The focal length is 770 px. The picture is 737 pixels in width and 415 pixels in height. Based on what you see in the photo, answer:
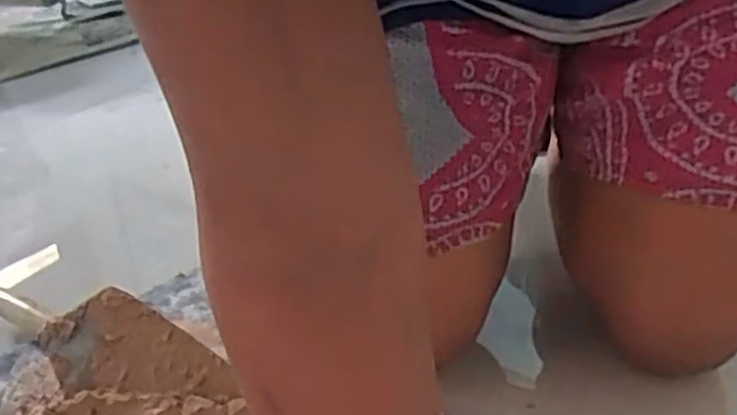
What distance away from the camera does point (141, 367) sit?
0.591m

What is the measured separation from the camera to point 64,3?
1.775 meters

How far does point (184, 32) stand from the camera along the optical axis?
23.5 centimetres

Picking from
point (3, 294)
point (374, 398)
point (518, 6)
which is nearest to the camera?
point (374, 398)

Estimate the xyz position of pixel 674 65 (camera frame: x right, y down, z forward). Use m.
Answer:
(0.187, -0.087, 0.535)

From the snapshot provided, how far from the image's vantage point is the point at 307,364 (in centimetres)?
27.6

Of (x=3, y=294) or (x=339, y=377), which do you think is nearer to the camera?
(x=339, y=377)

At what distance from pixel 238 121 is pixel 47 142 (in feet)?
4.981

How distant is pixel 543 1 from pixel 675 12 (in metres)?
0.083

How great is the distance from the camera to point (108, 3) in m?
1.874

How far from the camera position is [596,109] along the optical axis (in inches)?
22.72

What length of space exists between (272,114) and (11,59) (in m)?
1.415

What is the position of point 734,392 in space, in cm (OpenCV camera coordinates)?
(25.6, 13.4, 58.8)

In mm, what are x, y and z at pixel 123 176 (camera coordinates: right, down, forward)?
(-639, -83, 1958)

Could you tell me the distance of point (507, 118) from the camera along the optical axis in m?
0.551

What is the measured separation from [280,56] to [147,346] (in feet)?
1.368

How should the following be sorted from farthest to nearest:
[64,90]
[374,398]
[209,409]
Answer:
1. [64,90]
2. [209,409]
3. [374,398]

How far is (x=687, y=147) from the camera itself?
1.773 ft

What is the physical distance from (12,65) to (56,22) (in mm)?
323

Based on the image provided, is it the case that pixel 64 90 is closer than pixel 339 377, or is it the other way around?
pixel 339 377

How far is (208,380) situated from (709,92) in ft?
1.289

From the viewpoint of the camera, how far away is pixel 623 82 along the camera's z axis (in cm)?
55.5

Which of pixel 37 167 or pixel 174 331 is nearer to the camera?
pixel 174 331
